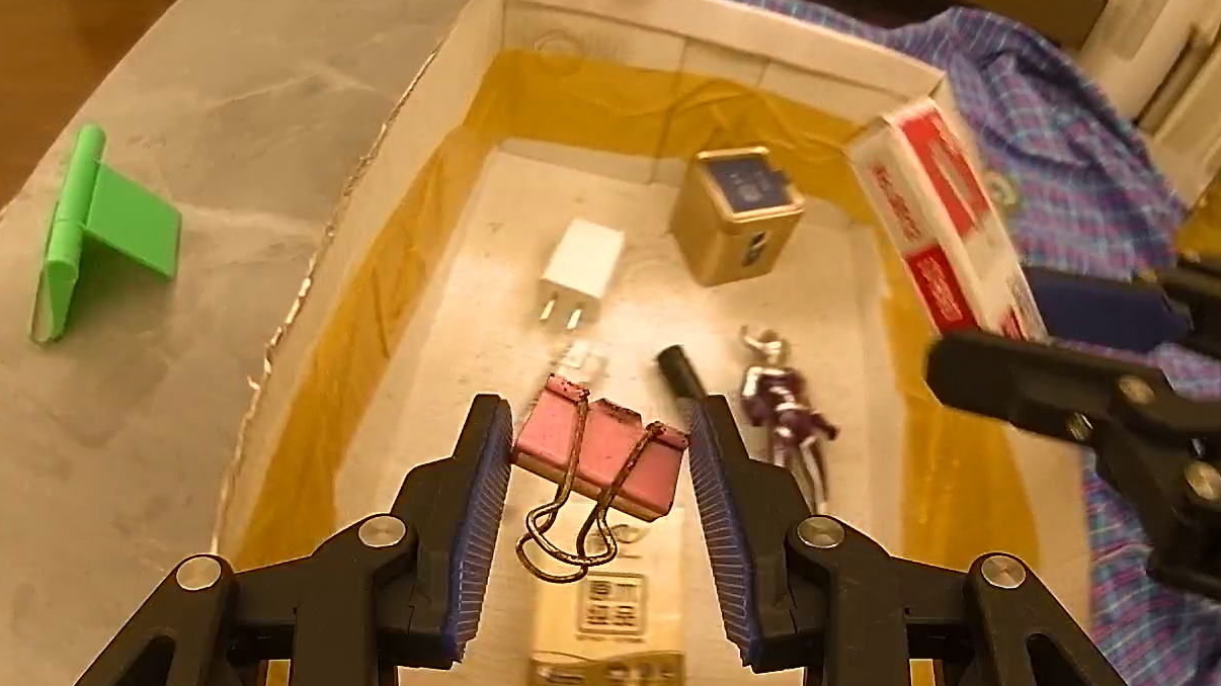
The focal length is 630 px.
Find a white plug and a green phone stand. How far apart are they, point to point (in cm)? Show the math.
White plug: at (578, 272), depth ≈ 28.4 cm
Green phone stand: at (99, 204), depth ≈ 23.8 cm
Difference across the image ≈ 24.0 cm
Depth difference = 28.4 - 23.8 = 4.6 cm
Straight-line distance = √(difference across the image² + depth difference²) = √(24.0² + 4.6²) = 24.4 cm
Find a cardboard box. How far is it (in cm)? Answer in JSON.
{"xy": [915, 163], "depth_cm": 11.8}
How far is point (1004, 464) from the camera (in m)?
0.18
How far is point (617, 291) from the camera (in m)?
0.31
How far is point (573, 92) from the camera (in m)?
0.31
